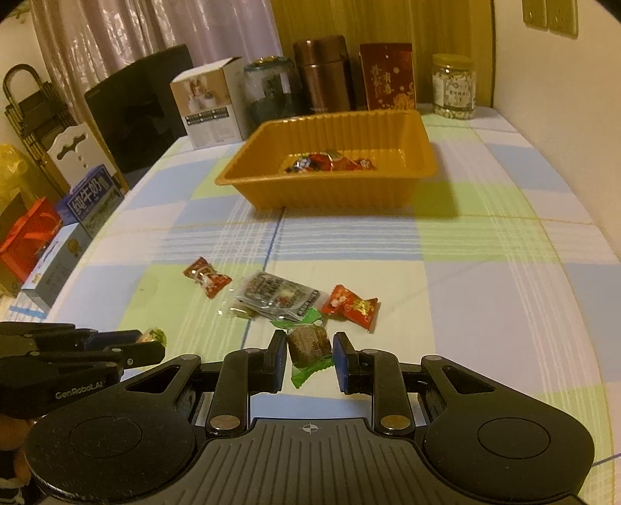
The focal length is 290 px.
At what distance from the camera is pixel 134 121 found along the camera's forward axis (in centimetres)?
72.9

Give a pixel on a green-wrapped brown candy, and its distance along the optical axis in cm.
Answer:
[309, 343], 13.3 cm

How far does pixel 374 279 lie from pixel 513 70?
1.883 ft

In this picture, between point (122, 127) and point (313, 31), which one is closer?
point (313, 31)

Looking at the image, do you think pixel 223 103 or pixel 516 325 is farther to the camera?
pixel 223 103

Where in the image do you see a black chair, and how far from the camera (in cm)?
[136,108], 69.2 cm

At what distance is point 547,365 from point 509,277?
0.329 feet

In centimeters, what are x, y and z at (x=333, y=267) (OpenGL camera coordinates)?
(2.2, 0.2, -30.1)

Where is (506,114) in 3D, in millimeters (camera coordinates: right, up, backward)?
(448, 356, -489)

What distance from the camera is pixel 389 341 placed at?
0.23 meters

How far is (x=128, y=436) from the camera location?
0.04 metres

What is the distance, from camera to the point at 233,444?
50mm

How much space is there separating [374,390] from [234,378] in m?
0.04

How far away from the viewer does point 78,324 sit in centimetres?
30.8

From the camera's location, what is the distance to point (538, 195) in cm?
31.6

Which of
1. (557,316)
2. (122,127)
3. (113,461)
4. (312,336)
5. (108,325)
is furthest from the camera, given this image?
(122,127)

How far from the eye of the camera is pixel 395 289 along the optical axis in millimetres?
268

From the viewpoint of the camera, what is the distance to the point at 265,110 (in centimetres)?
54.4

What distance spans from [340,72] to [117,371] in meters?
0.60
